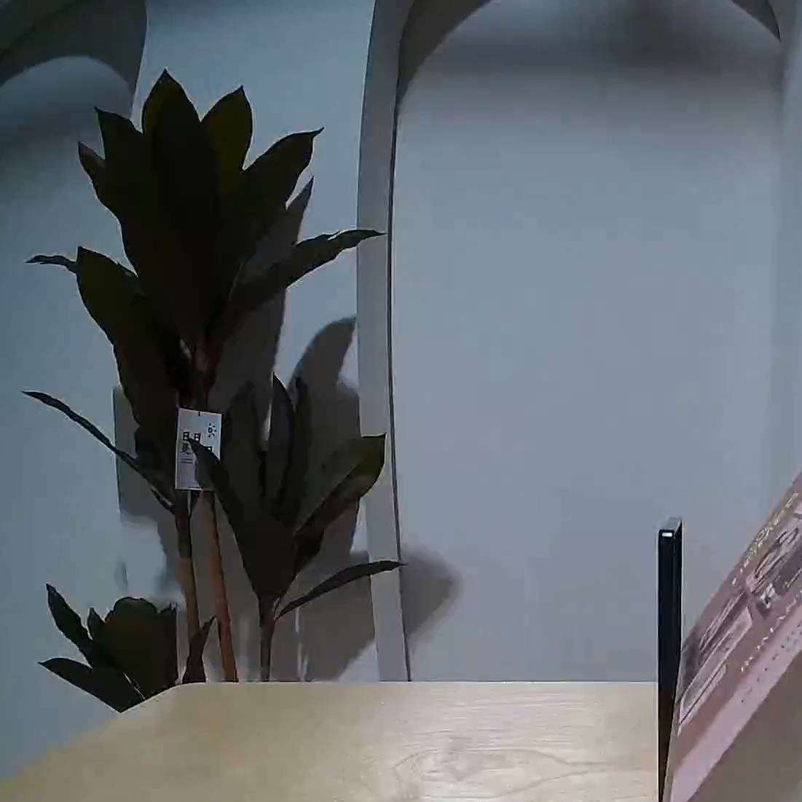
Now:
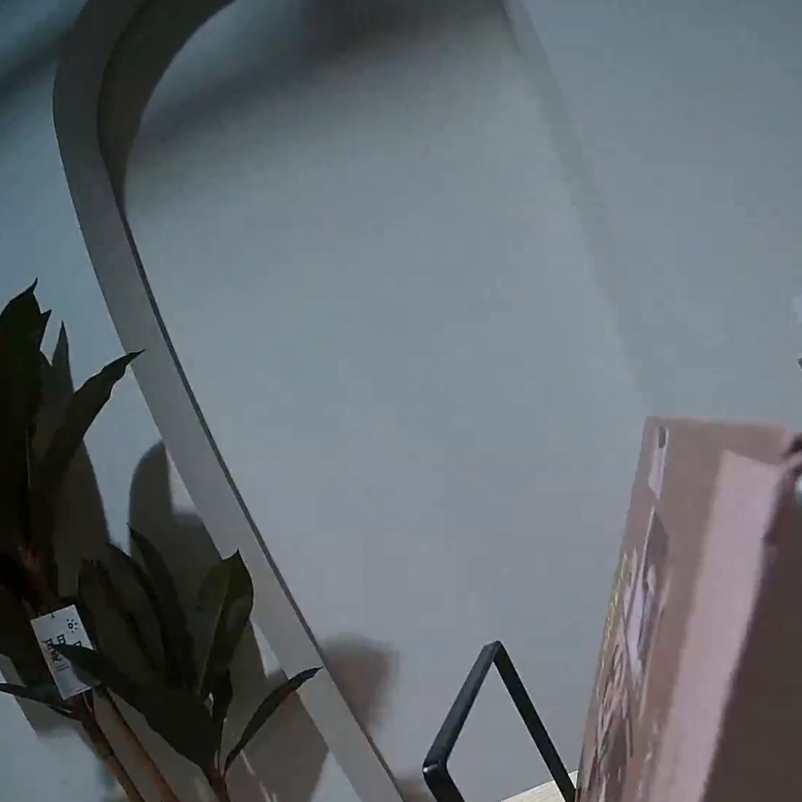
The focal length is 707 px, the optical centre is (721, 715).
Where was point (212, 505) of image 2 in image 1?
[371, 390]
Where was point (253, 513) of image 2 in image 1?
[395, 417]
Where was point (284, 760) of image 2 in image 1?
[329, 632]
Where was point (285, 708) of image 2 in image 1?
[353, 586]
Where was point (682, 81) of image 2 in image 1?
out of view
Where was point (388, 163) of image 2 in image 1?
[637, 177]
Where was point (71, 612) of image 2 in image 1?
[215, 419]
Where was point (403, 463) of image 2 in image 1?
[544, 429]
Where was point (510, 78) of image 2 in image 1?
[765, 151]
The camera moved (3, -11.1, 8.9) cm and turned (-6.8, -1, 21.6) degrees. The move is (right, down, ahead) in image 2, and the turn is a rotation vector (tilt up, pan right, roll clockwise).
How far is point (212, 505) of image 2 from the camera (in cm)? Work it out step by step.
Match in image 1: (371, 390)
Lens distortion: too large to triangulate
Depth by eye ≈ 110.0 cm
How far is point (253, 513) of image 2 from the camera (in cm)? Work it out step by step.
Match in image 1: (395, 417)
Lens distortion: too large to triangulate
Depth by eye ≈ 123.5 cm
